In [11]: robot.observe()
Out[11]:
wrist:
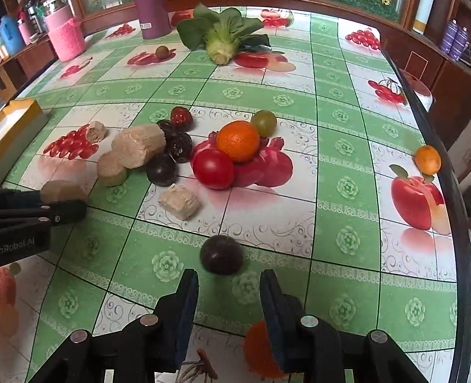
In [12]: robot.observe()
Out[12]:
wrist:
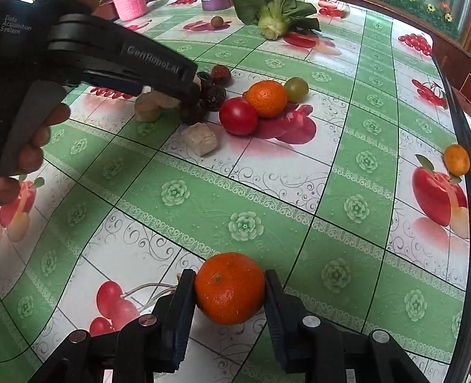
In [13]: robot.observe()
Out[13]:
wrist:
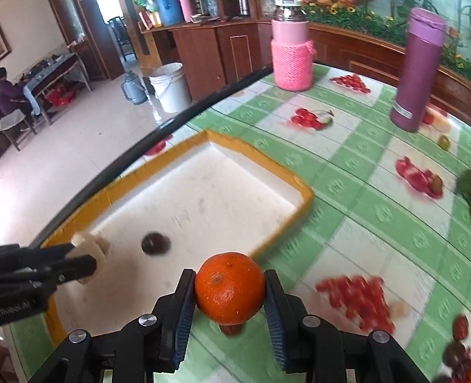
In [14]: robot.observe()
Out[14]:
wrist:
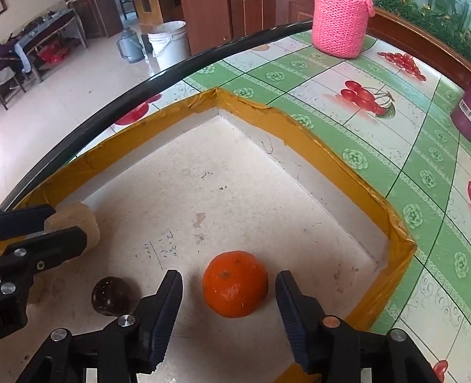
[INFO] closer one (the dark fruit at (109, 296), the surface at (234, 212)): The dark fruit at (109, 296)
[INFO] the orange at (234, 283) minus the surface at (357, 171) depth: -3 in
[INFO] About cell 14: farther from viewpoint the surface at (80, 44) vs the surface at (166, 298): The surface at (80, 44)
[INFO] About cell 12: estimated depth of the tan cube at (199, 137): 7 in
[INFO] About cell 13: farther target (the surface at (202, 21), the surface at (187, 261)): The surface at (202, 21)
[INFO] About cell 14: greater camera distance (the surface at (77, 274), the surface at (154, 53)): The surface at (154, 53)
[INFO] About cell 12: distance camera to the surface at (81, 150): 8 in
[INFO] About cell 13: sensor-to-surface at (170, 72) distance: 69 in
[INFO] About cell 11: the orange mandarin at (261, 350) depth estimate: 4 in
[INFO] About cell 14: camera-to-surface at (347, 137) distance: 7 in
